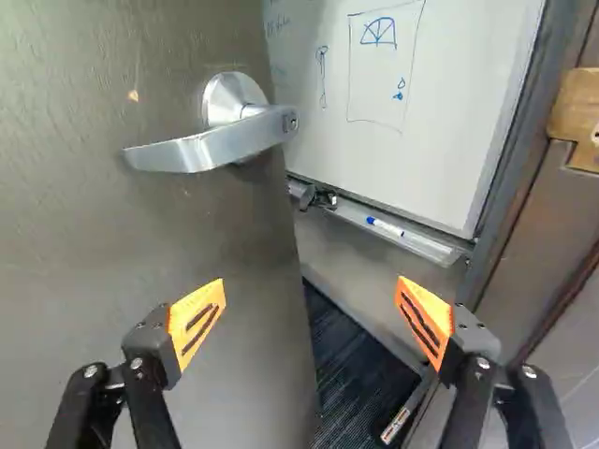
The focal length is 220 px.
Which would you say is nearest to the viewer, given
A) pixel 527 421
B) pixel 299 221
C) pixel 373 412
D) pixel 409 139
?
pixel 527 421

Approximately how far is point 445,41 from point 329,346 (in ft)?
3.559

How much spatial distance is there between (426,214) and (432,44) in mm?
341

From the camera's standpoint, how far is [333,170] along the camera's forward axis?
0.749 m

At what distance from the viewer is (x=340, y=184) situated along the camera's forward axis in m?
0.749

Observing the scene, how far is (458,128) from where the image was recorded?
428 mm

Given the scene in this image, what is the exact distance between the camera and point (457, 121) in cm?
42.4

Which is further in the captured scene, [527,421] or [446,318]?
[446,318]

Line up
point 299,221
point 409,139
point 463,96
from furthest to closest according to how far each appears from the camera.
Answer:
point 299,221 > point 409,139 > point 463,96

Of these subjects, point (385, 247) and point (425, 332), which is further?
point (385, 247)

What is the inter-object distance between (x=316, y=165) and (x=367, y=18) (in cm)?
41.0

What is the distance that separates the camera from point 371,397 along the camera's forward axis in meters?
0.851

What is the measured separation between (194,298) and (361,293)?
40.38 inches

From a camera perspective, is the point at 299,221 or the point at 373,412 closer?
the point at 373,412

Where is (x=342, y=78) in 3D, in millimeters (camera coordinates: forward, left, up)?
(579, -90, 406)

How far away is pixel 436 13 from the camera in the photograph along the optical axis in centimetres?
37.9

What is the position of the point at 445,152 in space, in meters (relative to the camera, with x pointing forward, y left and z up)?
(0.463, -0.286, 0.169)

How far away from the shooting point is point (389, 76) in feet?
1.590

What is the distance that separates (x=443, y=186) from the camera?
1.617ft

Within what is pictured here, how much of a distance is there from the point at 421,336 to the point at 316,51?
0.731 meters

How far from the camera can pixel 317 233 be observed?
1.230m

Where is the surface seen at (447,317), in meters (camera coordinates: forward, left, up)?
(0.131, -0.083, -0.049)

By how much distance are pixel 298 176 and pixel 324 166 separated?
183 millimetres
